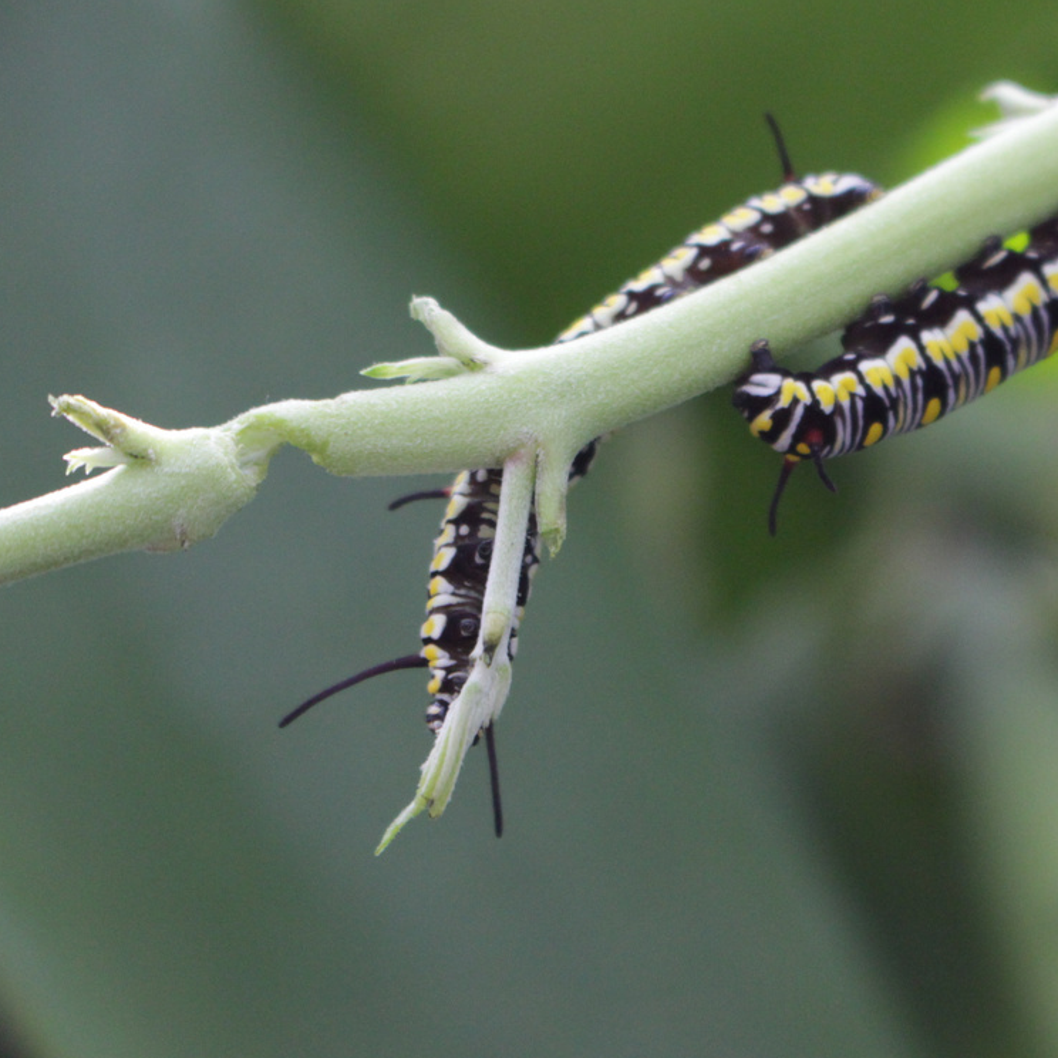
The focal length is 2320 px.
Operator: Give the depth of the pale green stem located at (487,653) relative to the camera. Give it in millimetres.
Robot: 109
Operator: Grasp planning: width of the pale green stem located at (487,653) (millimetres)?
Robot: 2
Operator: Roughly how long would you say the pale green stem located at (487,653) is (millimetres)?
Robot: 20
